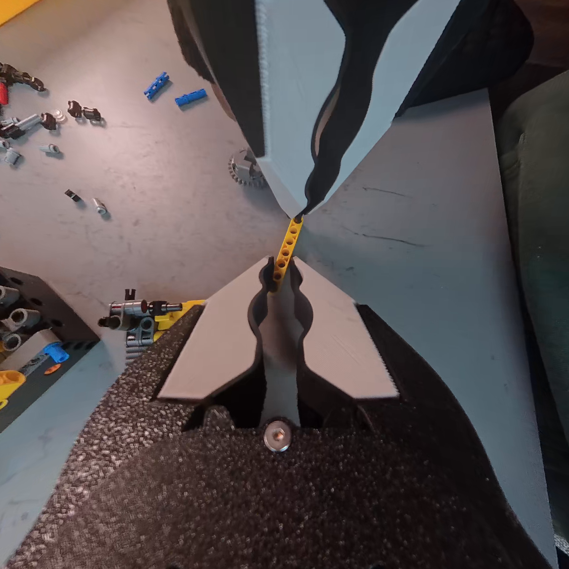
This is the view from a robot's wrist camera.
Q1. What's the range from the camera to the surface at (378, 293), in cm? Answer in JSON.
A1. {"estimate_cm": 15.6}

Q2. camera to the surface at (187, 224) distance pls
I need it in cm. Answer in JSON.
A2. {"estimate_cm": 15.9}

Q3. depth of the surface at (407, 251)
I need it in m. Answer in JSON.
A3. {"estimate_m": 0.164}

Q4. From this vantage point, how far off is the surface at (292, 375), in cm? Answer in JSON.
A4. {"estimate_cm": 14.1}

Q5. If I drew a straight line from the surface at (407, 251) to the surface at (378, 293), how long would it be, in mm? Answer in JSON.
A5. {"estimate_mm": 37}

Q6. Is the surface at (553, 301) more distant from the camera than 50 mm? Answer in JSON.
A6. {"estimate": true}

